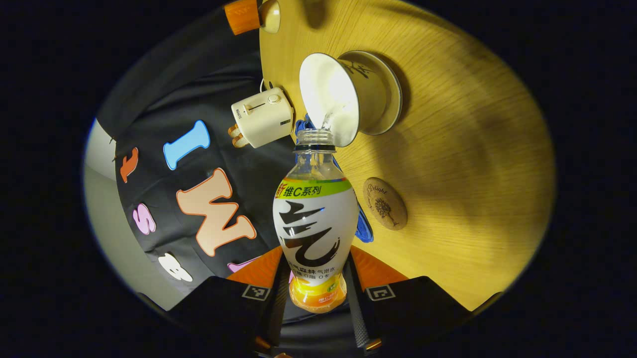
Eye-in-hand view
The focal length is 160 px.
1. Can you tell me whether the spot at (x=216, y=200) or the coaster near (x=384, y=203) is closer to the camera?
coaster near (x=384, y=203)
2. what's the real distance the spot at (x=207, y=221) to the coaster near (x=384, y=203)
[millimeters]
720
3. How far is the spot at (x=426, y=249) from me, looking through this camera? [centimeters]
15.8
